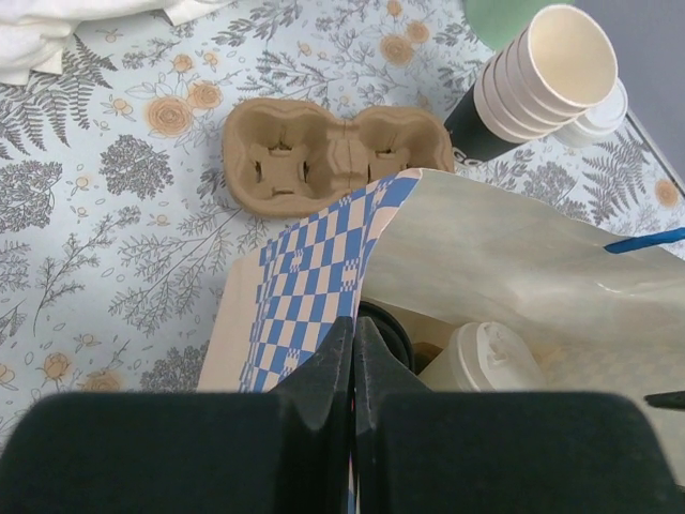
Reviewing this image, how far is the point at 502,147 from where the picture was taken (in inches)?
17.69

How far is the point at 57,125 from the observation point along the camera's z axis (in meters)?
0.413

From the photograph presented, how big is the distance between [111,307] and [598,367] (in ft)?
1.279

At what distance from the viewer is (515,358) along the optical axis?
33.4cm

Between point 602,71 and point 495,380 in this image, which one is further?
point 602,71

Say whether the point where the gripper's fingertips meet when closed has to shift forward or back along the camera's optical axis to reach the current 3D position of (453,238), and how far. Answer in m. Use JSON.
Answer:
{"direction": "forward", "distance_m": 0.089}

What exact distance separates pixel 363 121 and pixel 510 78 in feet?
0.439

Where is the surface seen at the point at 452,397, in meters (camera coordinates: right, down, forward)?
(0.008, 0.010, 0.033)

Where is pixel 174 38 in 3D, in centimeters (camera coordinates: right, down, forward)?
(-16.4, -21.5, 45.8)

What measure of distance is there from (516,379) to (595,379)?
0.057 meters

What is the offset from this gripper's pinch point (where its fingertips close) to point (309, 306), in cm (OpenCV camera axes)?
(-1.7, -0.2, 2.4)

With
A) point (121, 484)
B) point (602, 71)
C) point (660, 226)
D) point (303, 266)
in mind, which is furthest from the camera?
point (660, 226)

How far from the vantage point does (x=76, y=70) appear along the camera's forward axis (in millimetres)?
427

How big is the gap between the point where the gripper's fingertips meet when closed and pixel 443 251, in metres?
0.121

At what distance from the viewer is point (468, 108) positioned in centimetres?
44.2

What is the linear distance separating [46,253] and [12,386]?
107mm

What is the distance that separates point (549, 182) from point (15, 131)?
1.810ft

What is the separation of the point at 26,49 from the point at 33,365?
254mm

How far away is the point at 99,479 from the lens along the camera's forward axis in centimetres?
3.0

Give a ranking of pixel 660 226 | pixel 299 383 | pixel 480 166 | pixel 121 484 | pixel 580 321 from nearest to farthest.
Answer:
pixel 121 484 → pixel 299 383 → pixel 580 321 → pixel 480 166 → pixel 660 226

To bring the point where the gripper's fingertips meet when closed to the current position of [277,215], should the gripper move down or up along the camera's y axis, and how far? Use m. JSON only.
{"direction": "up", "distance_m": 0.056}

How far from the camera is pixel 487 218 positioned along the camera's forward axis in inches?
8.39

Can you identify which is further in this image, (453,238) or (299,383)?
(453,238)

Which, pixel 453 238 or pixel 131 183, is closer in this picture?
pixel 453 238

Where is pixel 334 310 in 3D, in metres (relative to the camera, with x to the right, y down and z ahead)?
(-0.002, 0.018, 0.155)

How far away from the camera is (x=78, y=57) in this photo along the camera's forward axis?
1.409 ft

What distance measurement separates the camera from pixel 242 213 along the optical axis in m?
0.442
